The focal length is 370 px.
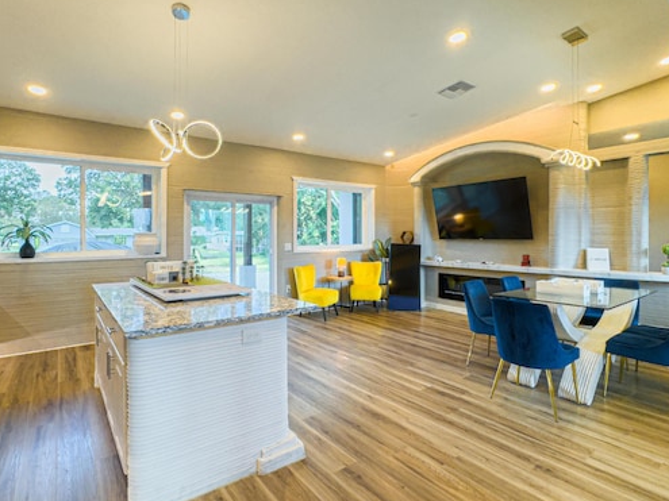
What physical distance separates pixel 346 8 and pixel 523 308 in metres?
2.67

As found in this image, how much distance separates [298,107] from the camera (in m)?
4.66

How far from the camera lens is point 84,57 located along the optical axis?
3143 millimetres

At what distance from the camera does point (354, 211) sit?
293 inches

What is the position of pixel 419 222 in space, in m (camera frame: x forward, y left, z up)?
(7.05, -1.59, 0.53)

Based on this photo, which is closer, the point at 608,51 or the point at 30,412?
the point at 30,412

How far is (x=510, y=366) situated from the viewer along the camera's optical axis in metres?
3.68

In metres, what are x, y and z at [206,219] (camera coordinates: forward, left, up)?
(5.52, 1.98, 0.47)

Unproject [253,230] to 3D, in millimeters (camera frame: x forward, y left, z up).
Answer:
(6007, 1357, 332)

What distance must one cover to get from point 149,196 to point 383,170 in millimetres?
4570

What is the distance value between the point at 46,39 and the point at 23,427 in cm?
299

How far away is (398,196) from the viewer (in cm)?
760

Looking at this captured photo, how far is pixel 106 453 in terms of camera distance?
218 cm

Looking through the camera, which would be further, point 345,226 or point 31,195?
point 345,226

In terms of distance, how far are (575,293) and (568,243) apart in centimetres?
240

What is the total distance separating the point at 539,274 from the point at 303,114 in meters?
4.19

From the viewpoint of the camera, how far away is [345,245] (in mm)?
7201

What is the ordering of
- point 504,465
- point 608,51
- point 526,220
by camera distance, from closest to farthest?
point 504,465
point 608,51
point 526,220

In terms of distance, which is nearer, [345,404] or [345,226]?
[345,404]

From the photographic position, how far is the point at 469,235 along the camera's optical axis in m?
6.55

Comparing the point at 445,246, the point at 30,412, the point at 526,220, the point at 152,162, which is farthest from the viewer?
the point at 445,246

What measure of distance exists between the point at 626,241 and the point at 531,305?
353 centimetres

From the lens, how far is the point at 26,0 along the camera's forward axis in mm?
2455
